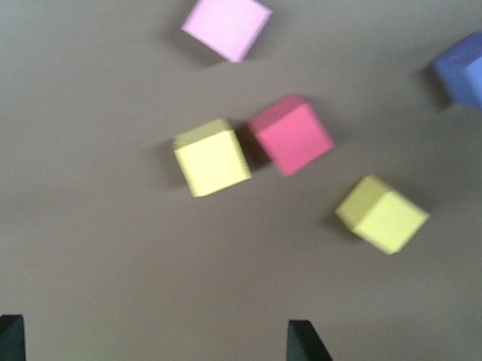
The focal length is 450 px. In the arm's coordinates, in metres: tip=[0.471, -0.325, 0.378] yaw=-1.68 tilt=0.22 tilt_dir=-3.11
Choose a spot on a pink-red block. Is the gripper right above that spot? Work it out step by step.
Pink-red block: pixel (290, 132)
Where the gripper would land: (165, 126)
Offset right in the picture ≈ 0.135 m
Offset up in the picture ≈ 0.003 m
Picture right, in the arm's axes = (cos(yaw), sin(yaw)) = (cos(-1.68), sin(-1.68)) = (-0.109, -0.994)
Picture up, in the arm's axes = (-sin(yaw), cos(yaw)) = (0.994, -0.109)
Move = offset right × picture right + offset up × picture up = 0.135 × (-0.109, -0.994) + 0.003 × (0.994, -0.109) = (-0.012, -0.135) m
Goal = tip + move = (0.471, -0.325) + (-0.012, -0.135) = (0.459, -0.460) m
Distance to move = √((-0.012)² + (-0.135)²) = 0.136 m
Lined up (within 0.02 m)? 0.136 ≥ 0.02, so no
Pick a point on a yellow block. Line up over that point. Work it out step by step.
Yellow block: pixel (208, 150)
Where the gripper would land: (165, 126)
Offset right in the picture ≈ 0.046 m
Offset up in the picture ≈ -0.014 m
Picture right, in the arm's axes = (cos(yaw), sin(yaw)) = (cos(-1.68), sin(-1.68)) = (-0.109, -0.994)
Picture up, in the arm's axes = (-sin(yaw), cos(yaw)) = (0.994, -0.109)
Move = offset right × picture right + offset up × picture up = 0.046 × (-0.109, -0.994) + (-0.014) × (0.994, -0.109) = (-0.019, -0.044) m
Goal = tip + move = (0.471, -0.325) + (-0.019, -0.044) = (0.452, -0.369) m
Distance to move = √((-0.019)² + (-0.044)²) = 0.048 m
Lined up before the move (within 0.02 m)? 0.048 ≥ 0.02, so no
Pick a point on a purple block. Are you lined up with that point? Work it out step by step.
Purple block: pixel (225, 20)
Where the gripper would land: (165, 126)
Offset right in the picture ≈ 0.063 m
Offset up in the picture ≈ 0.119 m
Picture right, in the arm's axes = (cos(yaw), sin(yaw)) = (cos(-1.68), sin(-1.68)) = (-0.109, -0.994)
Picture up, in the arm's axes = (-sin(yaw), cos(yaw)) = (0.994, -0.109)
Move = offset right × picture right + offset up × picture up = 0.063 × (-0.109, -0.994) + 0.119 × (0.994, -0.109) = (0.111, -0.076) m
Goal = tip + move = (0.471, -0.325) + (0.111, -0.076) = (0.582, -0.401) m
Distance to move = √(0.111² + (-0.076)²) = 0.135 m
Lined up (within 0.02 m)? 0.135 ≥ 0.02, so no
